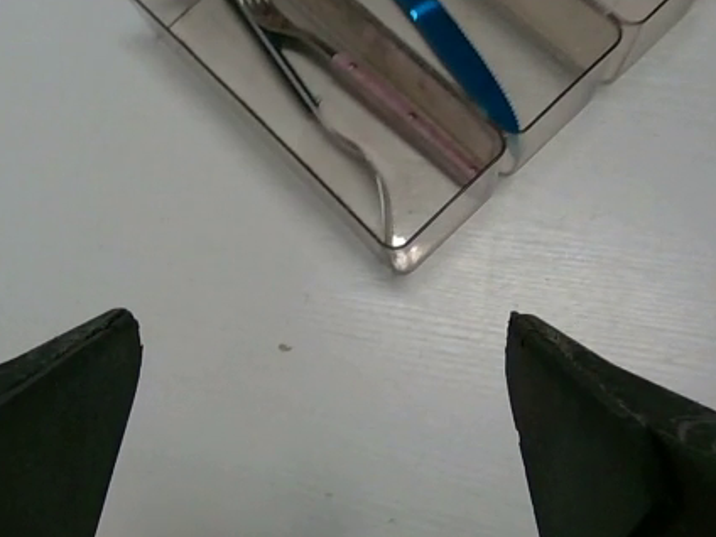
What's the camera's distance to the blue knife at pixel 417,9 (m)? That's 0.390 metres.
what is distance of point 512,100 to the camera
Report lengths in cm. I'd estimate 37.4 centimetres.
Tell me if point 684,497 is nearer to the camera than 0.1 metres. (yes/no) yes
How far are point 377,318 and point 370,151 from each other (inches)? About 3.8 inches.
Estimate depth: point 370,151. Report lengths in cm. 37.8 centimetres or so.
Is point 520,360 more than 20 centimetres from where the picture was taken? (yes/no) no
